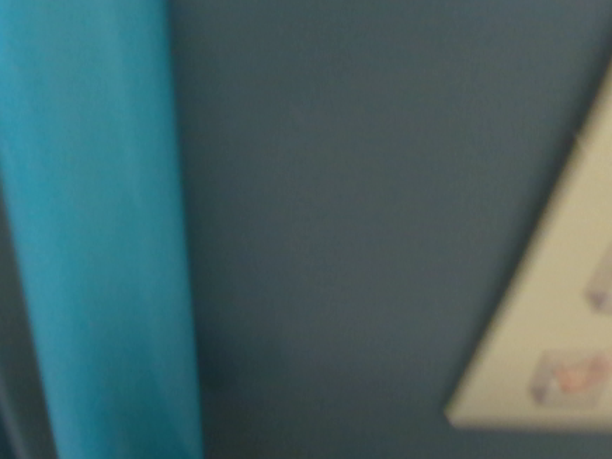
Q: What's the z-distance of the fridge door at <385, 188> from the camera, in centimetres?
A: About 13.3 cm.
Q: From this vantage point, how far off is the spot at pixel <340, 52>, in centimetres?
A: 11.9 cm, roughly.
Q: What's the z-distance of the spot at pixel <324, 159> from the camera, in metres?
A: Depth: 0.130 m.
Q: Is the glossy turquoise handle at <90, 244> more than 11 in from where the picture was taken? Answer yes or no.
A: No.
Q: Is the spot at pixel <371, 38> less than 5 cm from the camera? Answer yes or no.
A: No.
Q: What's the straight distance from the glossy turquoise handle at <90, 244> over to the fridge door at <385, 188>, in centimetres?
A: Best guess: 4.7 cm.
